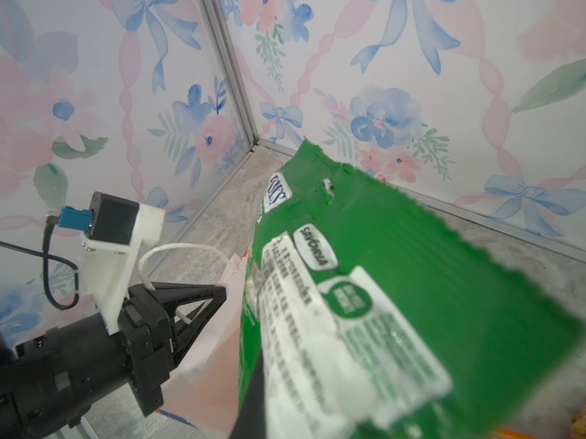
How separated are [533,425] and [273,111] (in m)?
0.764

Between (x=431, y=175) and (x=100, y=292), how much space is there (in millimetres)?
617

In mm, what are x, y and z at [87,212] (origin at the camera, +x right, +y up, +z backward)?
(-150, 5, -174)

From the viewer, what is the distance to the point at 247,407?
0.062 meters

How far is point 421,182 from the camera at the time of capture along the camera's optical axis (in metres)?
0.601

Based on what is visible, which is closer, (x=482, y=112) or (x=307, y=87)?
(x=482, y=112)

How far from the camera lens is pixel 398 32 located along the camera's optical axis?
1.360ft

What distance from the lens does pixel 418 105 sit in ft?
1.575

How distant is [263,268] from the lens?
3.43 inches

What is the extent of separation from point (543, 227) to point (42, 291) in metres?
0.995

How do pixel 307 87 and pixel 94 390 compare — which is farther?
pixel 307 87

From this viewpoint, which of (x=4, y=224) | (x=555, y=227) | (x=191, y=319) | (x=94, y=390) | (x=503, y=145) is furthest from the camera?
(x=555, y=227)

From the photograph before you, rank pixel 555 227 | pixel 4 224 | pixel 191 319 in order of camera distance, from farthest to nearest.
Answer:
pixel 555 227, pixel 4 224, pixel 191 319

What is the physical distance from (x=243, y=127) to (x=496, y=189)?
0.662 m

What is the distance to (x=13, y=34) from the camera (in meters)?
0.317

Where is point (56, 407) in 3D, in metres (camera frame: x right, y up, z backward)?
(-0.150, -0.112, -0.150)

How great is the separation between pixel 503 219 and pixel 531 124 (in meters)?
0.215

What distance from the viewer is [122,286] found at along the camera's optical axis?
179mm

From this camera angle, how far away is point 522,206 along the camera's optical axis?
1.689 feet

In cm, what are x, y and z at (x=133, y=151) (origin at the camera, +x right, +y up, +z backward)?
(-34.1, 13.5, -51.4)

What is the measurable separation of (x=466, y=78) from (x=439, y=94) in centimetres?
4.4

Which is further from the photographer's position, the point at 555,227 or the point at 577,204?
the point at 555,227

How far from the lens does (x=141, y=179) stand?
0.551 metres
